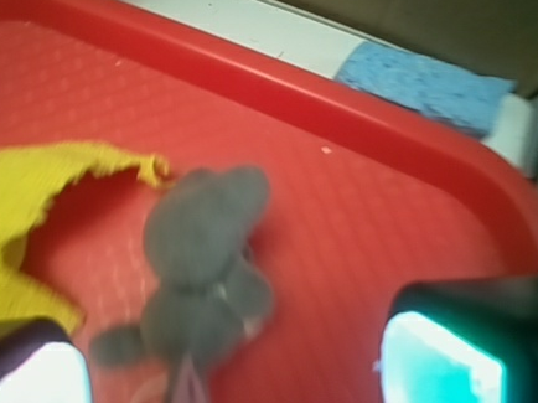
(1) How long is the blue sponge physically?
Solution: 6.3 cm.
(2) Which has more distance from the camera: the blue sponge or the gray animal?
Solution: The blue sponge.
